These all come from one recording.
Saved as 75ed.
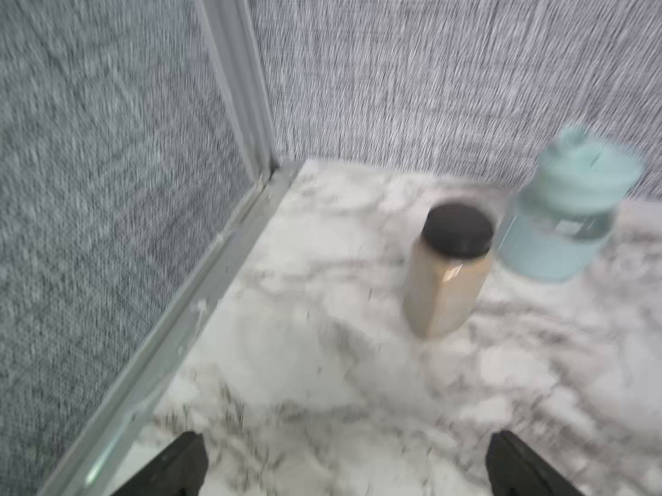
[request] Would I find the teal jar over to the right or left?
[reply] right
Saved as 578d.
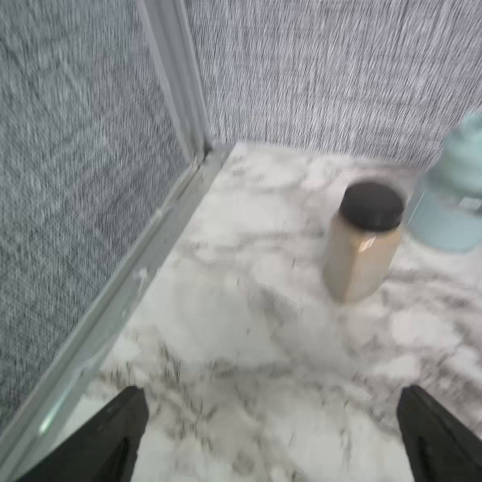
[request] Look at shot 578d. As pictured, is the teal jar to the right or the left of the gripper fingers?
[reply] right
